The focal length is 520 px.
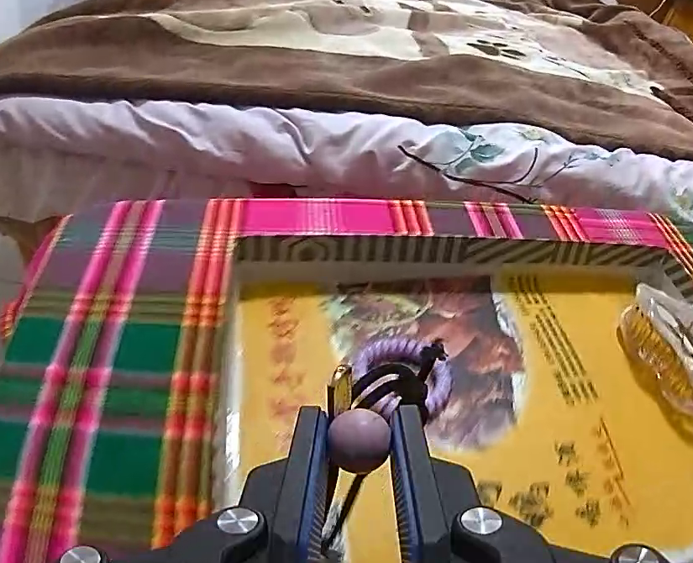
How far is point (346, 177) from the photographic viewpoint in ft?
2.07

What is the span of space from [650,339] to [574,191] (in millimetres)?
410

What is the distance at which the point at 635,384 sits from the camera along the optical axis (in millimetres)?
284

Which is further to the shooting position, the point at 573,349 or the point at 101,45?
the point at 101,45

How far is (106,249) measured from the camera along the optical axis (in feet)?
1.12

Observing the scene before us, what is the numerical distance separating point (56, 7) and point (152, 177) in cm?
175.9

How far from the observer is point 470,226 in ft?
1.33

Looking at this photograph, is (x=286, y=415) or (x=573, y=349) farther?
(x=573, y=349)

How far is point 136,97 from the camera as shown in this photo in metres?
0.62

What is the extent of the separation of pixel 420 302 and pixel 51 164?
542mm

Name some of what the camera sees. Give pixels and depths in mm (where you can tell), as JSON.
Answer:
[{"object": "purple spiral hair tie", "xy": [440, 384]}, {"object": "brown blanket", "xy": [335, 52], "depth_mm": 859}, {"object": "plaid cloth", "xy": [100, 355], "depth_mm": 271}]

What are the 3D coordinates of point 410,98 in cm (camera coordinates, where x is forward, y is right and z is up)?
(72.2, 9.3, 26.9)

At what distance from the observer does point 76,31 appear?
683 mm

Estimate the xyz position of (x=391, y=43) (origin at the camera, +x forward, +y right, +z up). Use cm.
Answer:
(94.5, 8.6, 47.2)

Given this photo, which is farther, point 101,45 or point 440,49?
point 440,49

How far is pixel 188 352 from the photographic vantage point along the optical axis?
0.28 m

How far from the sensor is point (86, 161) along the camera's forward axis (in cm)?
60.2

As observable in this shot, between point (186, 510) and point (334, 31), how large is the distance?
97.3cm
